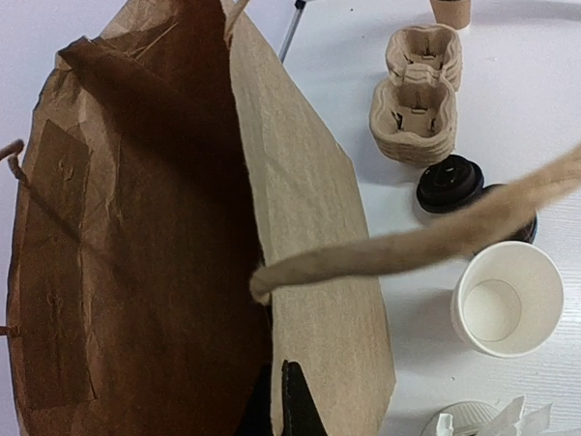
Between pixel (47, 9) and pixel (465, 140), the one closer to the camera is pixel (47, 9).
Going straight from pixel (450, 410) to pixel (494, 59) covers 52 centimeters.
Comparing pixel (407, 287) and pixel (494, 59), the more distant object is pixel (494, 59).
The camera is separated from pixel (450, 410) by 29 centimeters.
